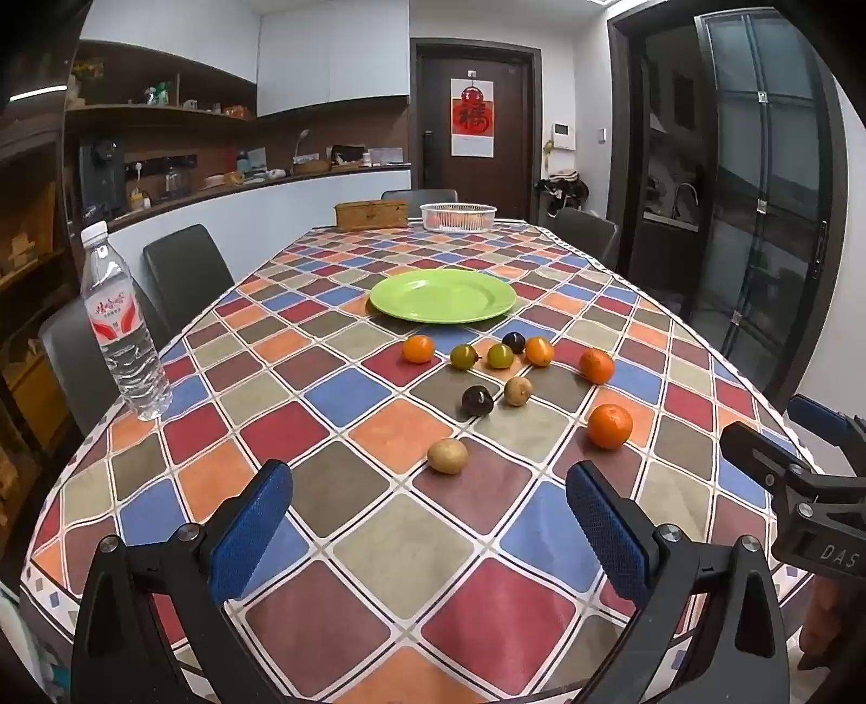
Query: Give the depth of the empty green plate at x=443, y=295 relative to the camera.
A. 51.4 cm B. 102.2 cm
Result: A.
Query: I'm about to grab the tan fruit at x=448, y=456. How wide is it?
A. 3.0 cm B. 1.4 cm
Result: A.
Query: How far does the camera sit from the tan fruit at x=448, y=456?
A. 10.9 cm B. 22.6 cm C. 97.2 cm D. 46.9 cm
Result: B.
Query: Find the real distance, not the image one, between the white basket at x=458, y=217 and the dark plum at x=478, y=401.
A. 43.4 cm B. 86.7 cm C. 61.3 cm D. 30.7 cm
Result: B.
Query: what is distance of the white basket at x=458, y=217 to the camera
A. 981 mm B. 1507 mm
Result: A.
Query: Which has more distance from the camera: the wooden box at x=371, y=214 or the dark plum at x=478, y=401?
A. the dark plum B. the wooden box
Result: B.
